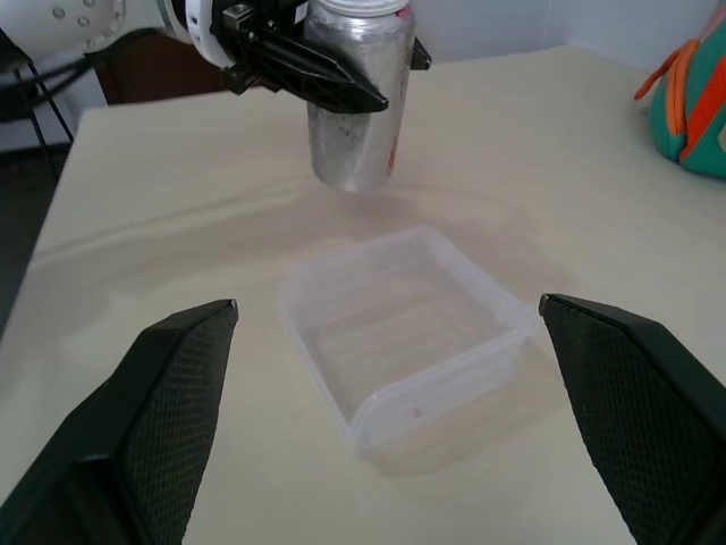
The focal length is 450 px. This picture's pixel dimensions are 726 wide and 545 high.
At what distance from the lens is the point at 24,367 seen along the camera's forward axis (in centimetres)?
25.5

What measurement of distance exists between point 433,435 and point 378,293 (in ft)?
0.335

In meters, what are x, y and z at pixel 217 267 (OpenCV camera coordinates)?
(-0.099, -0.002, 0.324)

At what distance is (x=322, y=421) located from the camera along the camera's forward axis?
0.738 ft

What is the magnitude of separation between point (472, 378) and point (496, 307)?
7.7 cm

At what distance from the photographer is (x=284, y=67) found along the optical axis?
232mm

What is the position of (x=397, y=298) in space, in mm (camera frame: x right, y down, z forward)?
(27, 18, 292)

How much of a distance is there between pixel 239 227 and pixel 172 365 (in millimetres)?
305

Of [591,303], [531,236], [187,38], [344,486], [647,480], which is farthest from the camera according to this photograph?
[531,236]

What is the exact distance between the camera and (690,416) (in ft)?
0.195

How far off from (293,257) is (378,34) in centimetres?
16.4

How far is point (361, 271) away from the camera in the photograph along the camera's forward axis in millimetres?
284

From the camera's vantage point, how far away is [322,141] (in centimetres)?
28.0

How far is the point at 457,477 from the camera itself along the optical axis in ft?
0.666

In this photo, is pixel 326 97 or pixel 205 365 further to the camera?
pixel 326 97

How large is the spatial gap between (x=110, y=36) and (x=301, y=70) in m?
0.123

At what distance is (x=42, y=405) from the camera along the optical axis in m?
0.234

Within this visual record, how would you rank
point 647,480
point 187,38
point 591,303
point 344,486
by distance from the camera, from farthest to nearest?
point 187,38 → point 344,486 → point 591,303 → point 647,480

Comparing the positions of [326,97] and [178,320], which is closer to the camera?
[178,320]

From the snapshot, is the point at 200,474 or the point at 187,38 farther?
the point at 187,38

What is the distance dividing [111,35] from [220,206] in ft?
0.503

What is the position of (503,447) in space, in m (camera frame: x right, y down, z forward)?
(0.071, 0.085, 0.214)

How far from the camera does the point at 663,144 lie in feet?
1.455
